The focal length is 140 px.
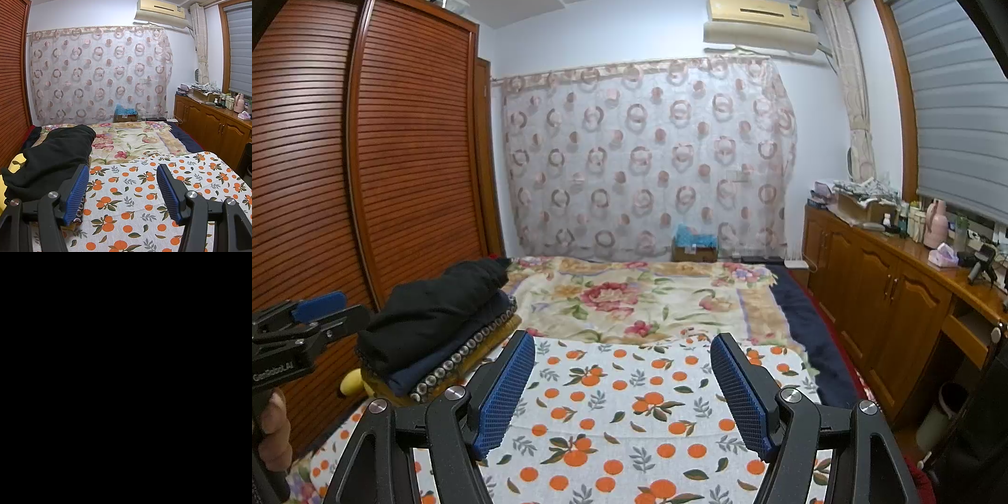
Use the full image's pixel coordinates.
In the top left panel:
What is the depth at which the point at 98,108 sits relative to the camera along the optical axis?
7.062 feet

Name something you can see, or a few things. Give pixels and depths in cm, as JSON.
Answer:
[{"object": "black garment", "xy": [55, 159], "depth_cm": 29.1}, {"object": "patterned curtain", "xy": [99, 75], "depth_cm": 197.7}, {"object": "orange-print cloth", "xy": [136, 195], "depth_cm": 34.9}]

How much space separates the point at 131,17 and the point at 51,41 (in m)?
1.274

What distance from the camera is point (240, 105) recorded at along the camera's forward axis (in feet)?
4.075

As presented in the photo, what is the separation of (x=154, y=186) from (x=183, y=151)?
2.470ft

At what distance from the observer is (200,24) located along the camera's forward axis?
1.564m

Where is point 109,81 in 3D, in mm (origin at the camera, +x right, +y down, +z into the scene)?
(-251, -677, 2046)

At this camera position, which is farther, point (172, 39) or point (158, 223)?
point (172, 39)

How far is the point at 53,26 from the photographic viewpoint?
1.525 metres

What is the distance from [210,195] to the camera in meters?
0.321

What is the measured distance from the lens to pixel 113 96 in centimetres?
213.8

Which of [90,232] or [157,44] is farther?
[157,44]

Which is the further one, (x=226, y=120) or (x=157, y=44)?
(x=157, y=44)

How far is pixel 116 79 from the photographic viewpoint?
206.0 cm

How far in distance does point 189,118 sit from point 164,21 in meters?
1.626

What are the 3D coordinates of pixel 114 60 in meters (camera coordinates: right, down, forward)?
(-0.164, -0.982, 1.942)

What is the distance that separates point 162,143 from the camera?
1178mm

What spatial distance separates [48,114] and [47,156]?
2.038m
